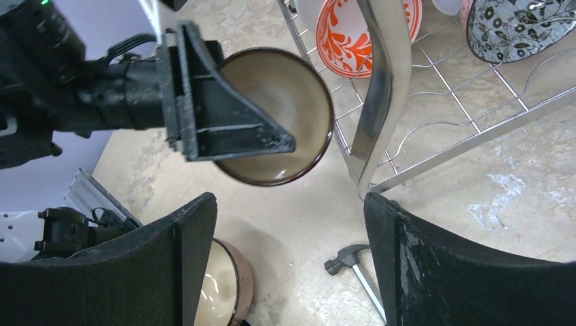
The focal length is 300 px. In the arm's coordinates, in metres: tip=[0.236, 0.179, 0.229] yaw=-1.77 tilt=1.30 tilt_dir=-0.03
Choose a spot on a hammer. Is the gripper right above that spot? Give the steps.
Hammer: pixel (346, 259)
Spot straight below the gripper: (395, 240)
Gap right in the picture ≈ -0.052 m
Gap up in the picture ≈ -0.020 m
Picture right, in the arm's axes = (cos(yaw), sin(yaw)) = (cos(-1.77), sin(-1.77)) = (-0.198, -0.980)
Picture up, in the arm's axes = (-sin(yaw), cos(yaw)) = (0.980, -0.198)
Move = gap right * picture right + gap up * picture up = -0.052 * (-0.198, -0.980) + (-0.020) * (0.980, -0.198) = (-0.009, 0.055) m
New position = tip + move = (0.236, 0.179) + (-0.009, 0.055) = (0.227, 0.234) m
Distance to move = sqrt((-0.009)^2 + 0.055^2) = 0.056 m
Lined up (within 0.02 m)? 0.056 >= 0.02, so no
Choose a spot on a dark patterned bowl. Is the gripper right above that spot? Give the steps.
Dark patterned bowl: pixel (513, 27)
Spot straight below the gripper: (395, 240)
Gap right in the picture ≈ 0.142 m
Gap up in the picture ≈ 0.176 m
Picture right, in the arm's axes = (cos(yaw), sin(yaw)) = (cos(-1.77), sin(-1.77)) = (-0.198, -0.980)
Picture up, in the arm's axes = (-sin(yaw), cos(yaw)) = (0.980, -0.198)
Move = gap right * picture right + gap up * picture up = 0.142 * (-0.198, -0.980) + 0.176 * (0.980, -0.198) = (0.144, -0.174) m
New position = tip + move = (0.236, 0.179) + (0.144, -0.174) = (0.380, 0.005) m
Distance to move = sqrt(0.144^2 + (-0.174)^2) = 0.226 m
Lined up (within 0.02 m)? 0.226 >= 0.02, so no
